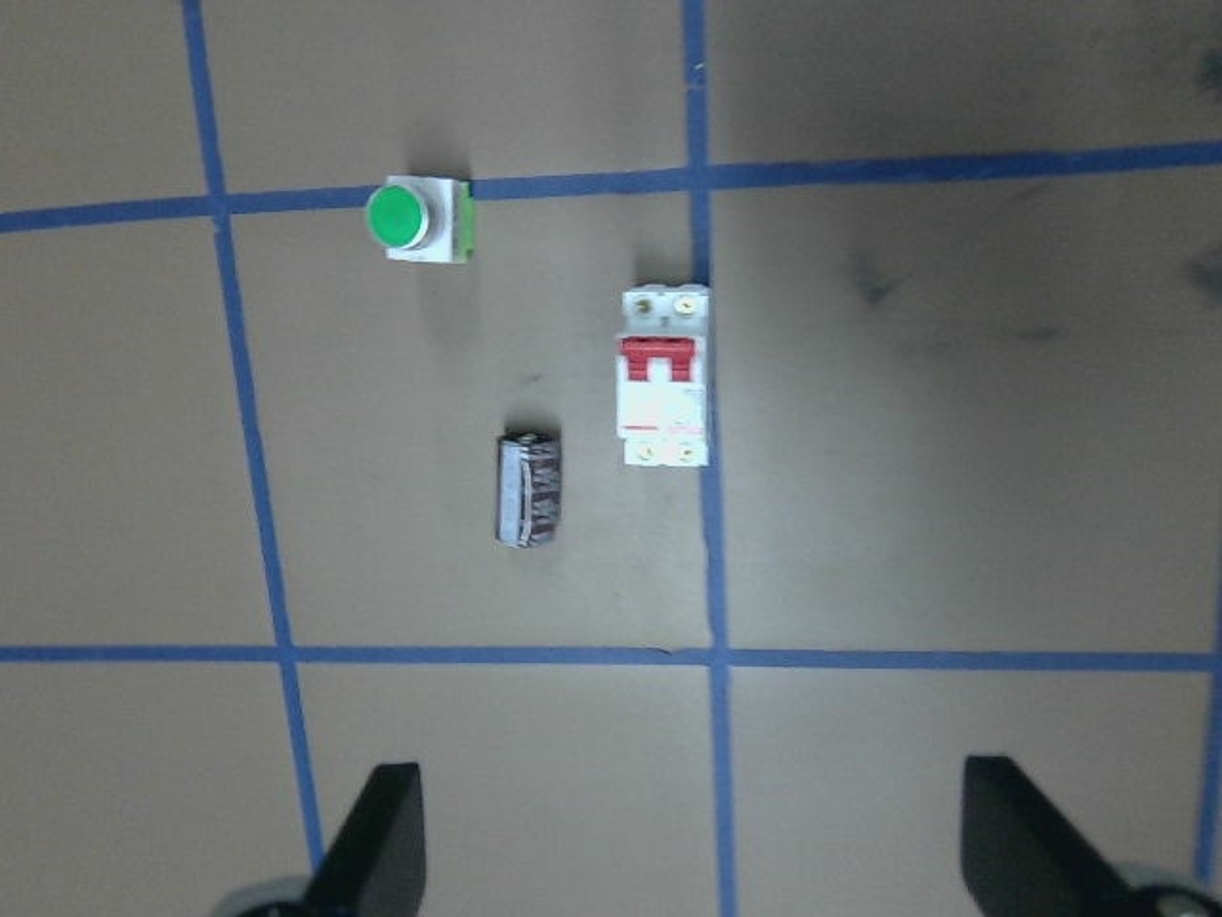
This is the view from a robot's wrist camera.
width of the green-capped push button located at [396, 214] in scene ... 2.5 centimetres.
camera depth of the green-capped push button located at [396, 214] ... 36.2 centimetres.
